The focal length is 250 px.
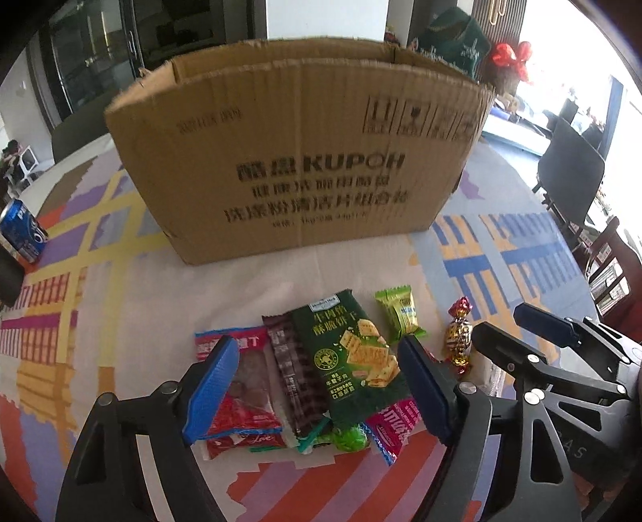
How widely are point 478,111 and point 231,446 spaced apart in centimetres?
25.9

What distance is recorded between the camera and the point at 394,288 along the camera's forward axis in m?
0.185

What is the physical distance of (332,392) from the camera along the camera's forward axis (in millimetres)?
123

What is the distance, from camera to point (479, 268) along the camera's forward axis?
20.8cm

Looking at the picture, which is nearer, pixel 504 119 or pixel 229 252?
pixel 229 252

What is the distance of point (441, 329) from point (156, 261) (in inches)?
10.30

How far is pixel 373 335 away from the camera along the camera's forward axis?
146 mm

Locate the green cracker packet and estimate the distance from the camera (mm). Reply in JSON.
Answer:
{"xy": [353, 357], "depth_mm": 136}

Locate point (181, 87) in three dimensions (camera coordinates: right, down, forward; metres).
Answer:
(-0.061, -0.083, 0.074)

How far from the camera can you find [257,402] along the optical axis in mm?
126

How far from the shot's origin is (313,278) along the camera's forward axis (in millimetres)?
196

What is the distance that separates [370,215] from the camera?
0.186m

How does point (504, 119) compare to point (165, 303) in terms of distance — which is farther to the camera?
point (504, 119)

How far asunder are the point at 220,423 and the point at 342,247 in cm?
16.5

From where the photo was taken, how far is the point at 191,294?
0.185m

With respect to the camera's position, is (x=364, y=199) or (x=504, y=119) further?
(x=504, y=119)

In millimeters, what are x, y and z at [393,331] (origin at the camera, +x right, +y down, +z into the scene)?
(54, 42, 168)

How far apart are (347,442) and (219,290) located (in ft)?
0.479
